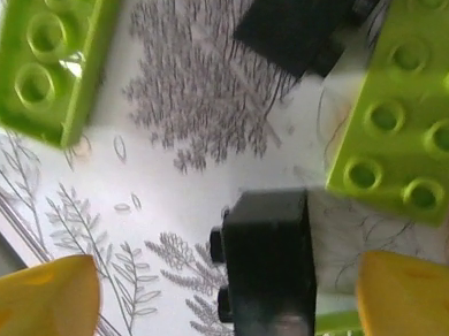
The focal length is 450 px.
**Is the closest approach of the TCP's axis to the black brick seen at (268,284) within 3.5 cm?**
Yes.

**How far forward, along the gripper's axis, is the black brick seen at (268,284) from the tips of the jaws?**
Approx. 0.9 cm.

